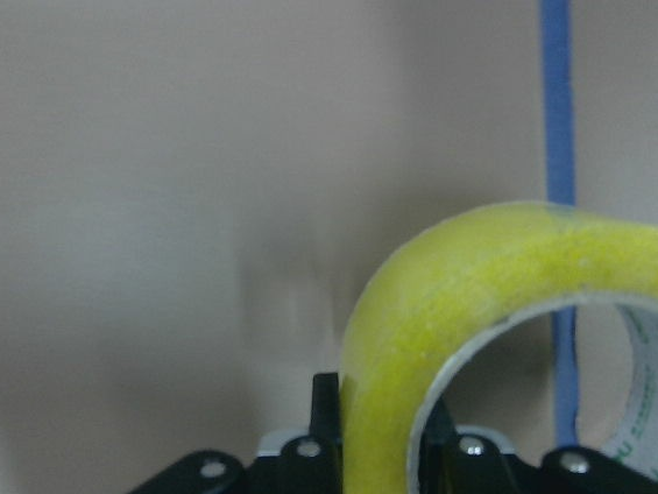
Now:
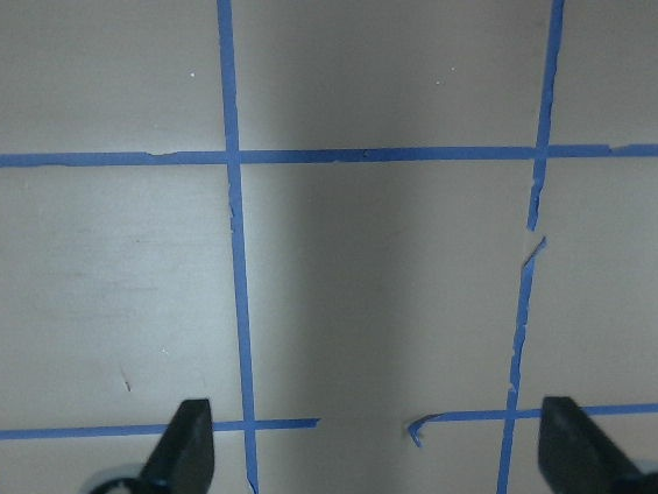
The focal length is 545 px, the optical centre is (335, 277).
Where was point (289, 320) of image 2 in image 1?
out of view
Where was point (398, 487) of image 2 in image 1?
out of view
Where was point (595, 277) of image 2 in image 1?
out of view
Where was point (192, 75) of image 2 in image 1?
out of view
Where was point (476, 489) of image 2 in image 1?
out of view
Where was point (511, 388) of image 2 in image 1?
out of view
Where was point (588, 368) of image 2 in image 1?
out of view
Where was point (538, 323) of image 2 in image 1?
out of view
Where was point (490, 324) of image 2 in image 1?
out of view
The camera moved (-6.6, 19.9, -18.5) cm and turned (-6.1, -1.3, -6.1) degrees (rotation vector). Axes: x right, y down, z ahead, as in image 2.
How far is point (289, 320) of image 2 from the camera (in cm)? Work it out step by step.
Match in image 1: out of view, so can't triangulate
Depth by eye ≈ 45.5 cm
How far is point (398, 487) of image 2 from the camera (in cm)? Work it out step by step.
Match in image 1: out of view, so can't triangulate
Depth by eye ≈ 51.7 cm
